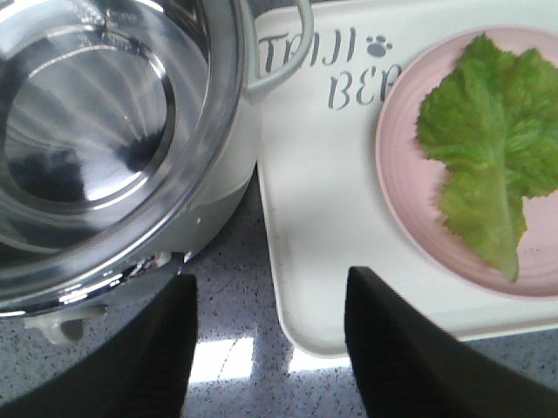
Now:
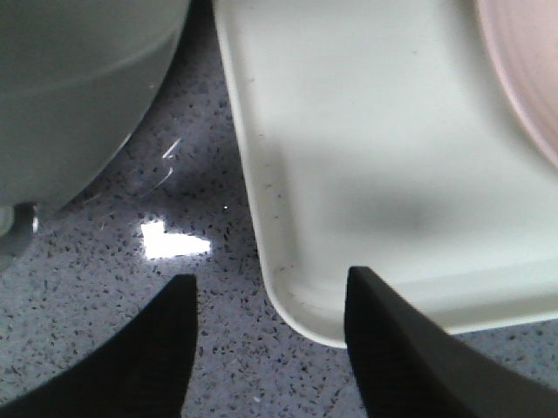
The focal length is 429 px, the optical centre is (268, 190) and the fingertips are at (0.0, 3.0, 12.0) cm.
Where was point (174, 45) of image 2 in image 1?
[238, 191]
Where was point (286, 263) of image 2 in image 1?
[290, 310]
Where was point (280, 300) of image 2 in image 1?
[287, 330]
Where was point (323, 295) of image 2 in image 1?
[312, 329]
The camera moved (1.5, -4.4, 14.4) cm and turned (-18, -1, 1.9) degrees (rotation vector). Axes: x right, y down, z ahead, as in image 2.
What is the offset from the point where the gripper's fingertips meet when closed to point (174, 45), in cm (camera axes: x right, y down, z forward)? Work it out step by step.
Same point in image 1: (238, 191)
Lens distortion: small
With the camera's turn undone = (238, 191) rotated by (18, 1, -1.9) degrees = (242, 53)
Shift in x = 242 − 174 = 68 px
Pixels from centre = 242 − 268 = -26 px
Depth = (focal length × move right − pixels from centre × move ahead) ÷ shift = (429 × 1.5 − (-26) × 14.4) ÷ 68 = (643.5 − (-374.4)) ÷ 68 = 1017.9 ÷ 68 = 15.0 cm
Right of the camera = (x − centre x) × depth ÷ focal length = (174 − 268) × 15.0 ÷ 429 = -3.3 cm
Down from the camera = (y − centre y) × depth ÷ focal length = (45 − 190) × 15.0 ÷ 429 = -5.1 cm
Offset = (right, down, depth) − fingertips = (-3.3, -5.1, 15.0) − (0.0, 3.0, 12.0) = (-3.3, -8.1, 3.0) cm
Between the fingers? no
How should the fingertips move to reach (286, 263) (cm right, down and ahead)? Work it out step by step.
Same point in image 1: (290, 310)
Lens distortion: small
With the camera's turn undone = (290, 310) rotated by (18, 1, -1.9) degrees = (298, 171)
Shift in y = 171 − 263 = -92 px
Pixels from centre = 171 − 190 = -19 px
Depth = (focal length × move down − pixels from centre × move ahead) ÷ shift = (429 × (-4.4) − (-19) × 14.4) ÷ (-92) = (-1887.6 − (-273.6)) ÷ (-92) = -1614 ÷ (-92) = 17.5 cm
Right of the camera = (x − centre x) × depth ÷ focal length = (286 − 268) × 17.5 ÷ 429 = 0.7 cm
Down from the camera = (y − centre y) × depth ÷ focal length = (263 − 190) × 17.5 ÷ 429 = 3.0 cm
Offset = (right, down, depth) − fingertips = (0.7, 3.0, 17.5) − (0.0, 3.0, 12.0) = (0.7, 0.0, 5.5) cm
Between the fingers? no
